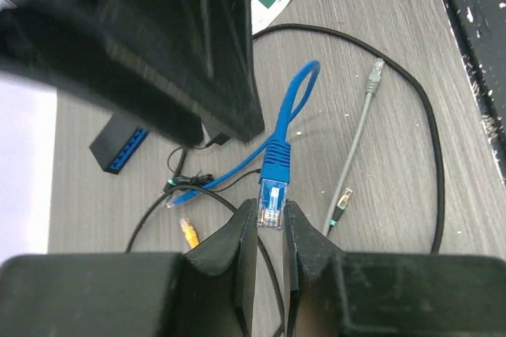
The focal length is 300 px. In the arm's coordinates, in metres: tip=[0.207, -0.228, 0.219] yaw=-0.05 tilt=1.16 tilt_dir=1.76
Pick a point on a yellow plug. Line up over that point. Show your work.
Yellow plug: at (189, 232)
Where the gripper would land: (357, 224)
Error right in the image ≈ -0.219 m
Error up in the image ≈ -0.007 m
Image right, in the arm's axes = (cos(yaw), sin(yaw)) = (cos(-0.05), sin(-0.05)) = (0.999, -0.050)
Image up, in the arm's axes = (-sin(yaw), cos(yaw)) = (0.050, 0.999)
Move = error right × image right + error up × image up = -0.219 × (0.999, -0.050) + (-0.007) × (0.050, 0.999) = (-0.219, 0.004) m
Goal = tip + move = (0.207, -0.228) + (-0.219, 0.004) = (-0.012, -0.224) m
Length of the move = √((-0.219)² + 0.004²) = 0.219 m
Lined up before the move (within 0.02 m)? 0.219 ≥ 0.02, so no
